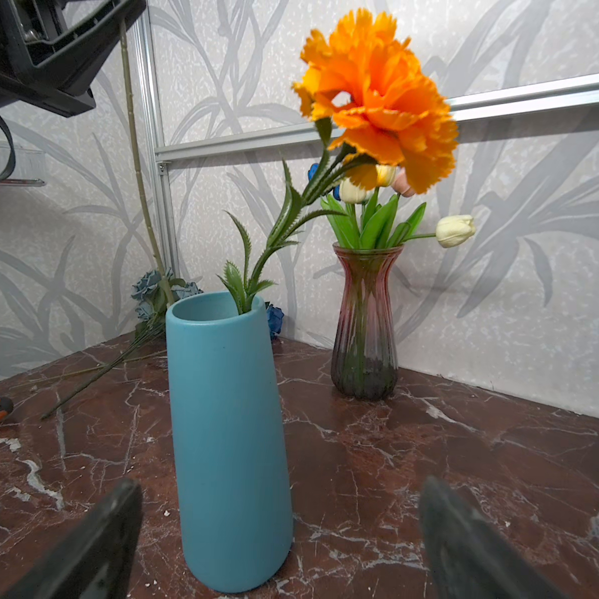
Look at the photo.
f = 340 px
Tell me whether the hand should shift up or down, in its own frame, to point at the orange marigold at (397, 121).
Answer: The gripper should go up.
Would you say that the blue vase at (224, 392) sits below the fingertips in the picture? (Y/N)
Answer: N.
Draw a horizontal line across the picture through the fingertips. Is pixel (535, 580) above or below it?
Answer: In the picture, pixel (535, 580) is below the fingertips.
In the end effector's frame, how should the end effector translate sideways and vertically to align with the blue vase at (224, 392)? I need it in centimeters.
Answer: Move 3.3 cm left and 6.7 cm down.
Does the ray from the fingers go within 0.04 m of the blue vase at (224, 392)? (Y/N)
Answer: N
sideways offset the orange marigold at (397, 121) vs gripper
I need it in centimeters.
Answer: It's 4.5 cm right.
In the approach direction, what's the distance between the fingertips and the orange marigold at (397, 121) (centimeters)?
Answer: 7.4 cm forward.
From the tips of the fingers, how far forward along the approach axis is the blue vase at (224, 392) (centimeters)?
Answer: About 11.8 cm.
